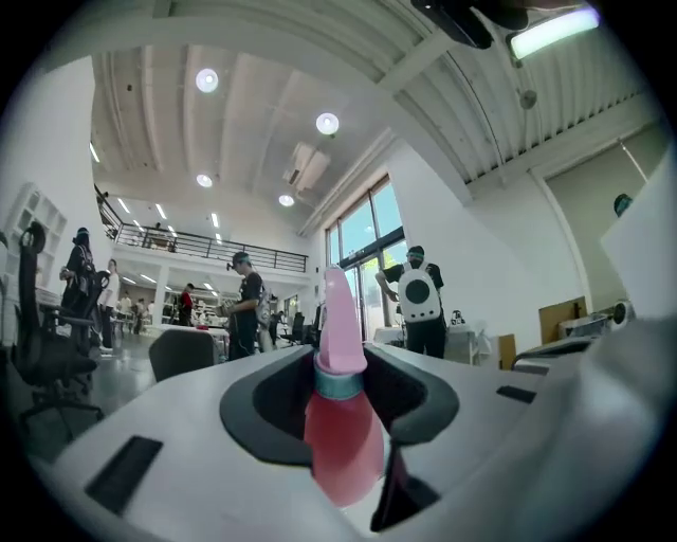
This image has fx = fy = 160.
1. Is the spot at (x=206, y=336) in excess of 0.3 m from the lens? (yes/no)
Yes
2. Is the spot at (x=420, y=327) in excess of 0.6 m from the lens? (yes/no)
Yes
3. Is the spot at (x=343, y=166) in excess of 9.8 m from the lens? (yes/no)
No
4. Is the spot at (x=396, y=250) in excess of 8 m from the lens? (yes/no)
No
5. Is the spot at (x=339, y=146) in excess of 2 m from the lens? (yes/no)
Yes
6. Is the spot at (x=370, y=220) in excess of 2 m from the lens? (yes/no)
Yes
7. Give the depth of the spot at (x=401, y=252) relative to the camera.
3.18 m
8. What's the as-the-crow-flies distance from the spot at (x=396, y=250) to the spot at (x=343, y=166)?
3.31 m
